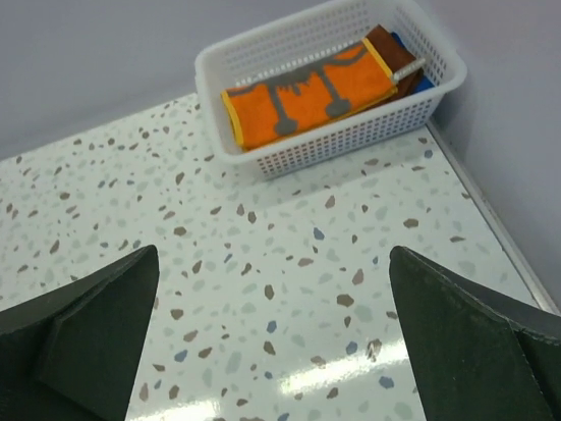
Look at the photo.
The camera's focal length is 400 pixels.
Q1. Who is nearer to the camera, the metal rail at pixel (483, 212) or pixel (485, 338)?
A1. pixel (485, 338)

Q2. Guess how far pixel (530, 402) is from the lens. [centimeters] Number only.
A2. 6.8

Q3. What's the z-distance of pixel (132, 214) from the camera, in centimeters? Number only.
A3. 63.9

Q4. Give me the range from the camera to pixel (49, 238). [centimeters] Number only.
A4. 65.3

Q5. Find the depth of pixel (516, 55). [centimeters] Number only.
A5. 41.8

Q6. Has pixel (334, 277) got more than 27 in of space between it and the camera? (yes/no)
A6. No.

